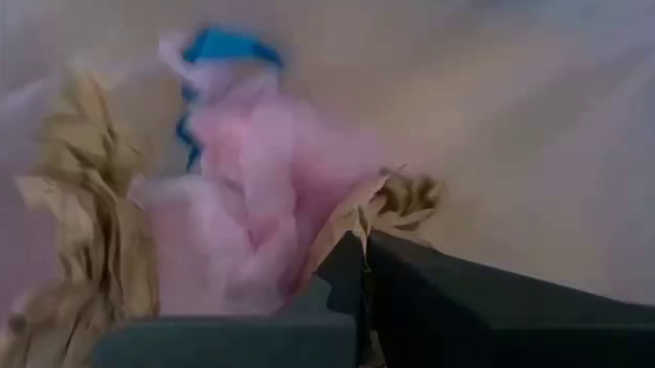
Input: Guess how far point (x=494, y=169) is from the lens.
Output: roughly 24.8 centimeters
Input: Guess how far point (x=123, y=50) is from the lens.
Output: roughly 26.8 centimeters
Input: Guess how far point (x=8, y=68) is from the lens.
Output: roughly 25.4 centimeters
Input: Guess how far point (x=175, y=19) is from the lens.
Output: roughly 28.0 centimeters
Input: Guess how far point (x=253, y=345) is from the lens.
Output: roughly 3.7 centimeters
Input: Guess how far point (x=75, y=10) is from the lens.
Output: roughly 27.1 centimeters
